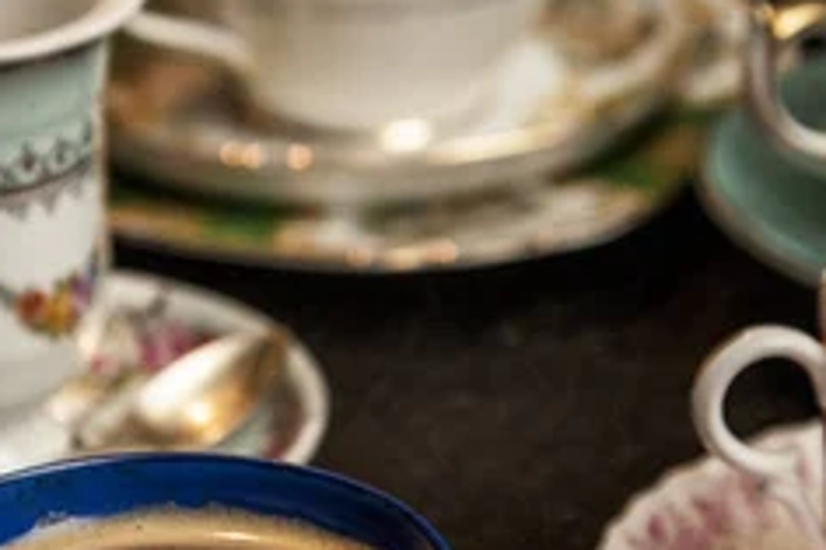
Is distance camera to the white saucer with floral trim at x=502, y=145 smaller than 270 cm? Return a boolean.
True
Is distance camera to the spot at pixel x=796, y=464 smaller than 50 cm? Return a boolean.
False
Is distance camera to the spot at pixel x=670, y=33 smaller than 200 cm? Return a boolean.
True
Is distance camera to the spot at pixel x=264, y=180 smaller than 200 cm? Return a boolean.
True
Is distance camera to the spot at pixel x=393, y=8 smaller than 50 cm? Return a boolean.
False
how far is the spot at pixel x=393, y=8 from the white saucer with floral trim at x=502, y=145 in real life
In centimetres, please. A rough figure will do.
4 cm.
